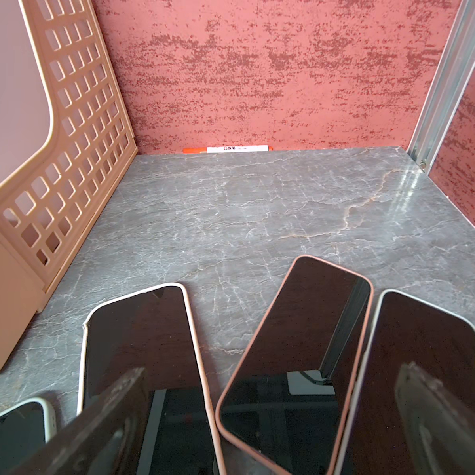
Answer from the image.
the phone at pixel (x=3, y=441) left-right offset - Left by 15.4 cm
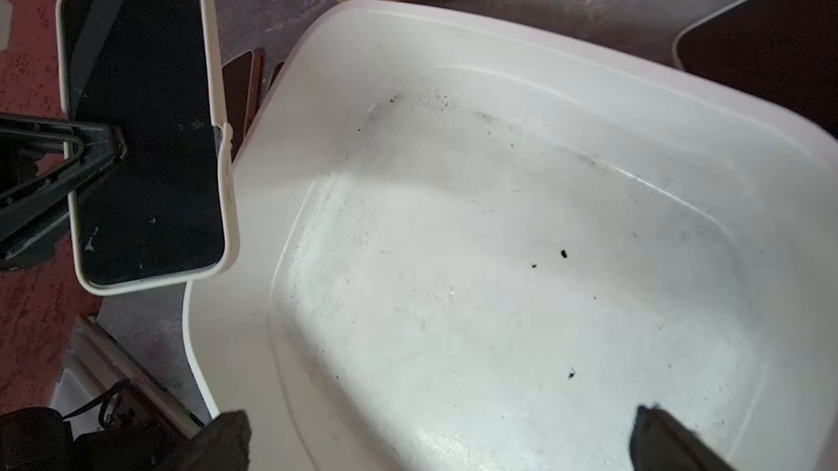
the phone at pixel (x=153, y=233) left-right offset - Left by 13.8 cm
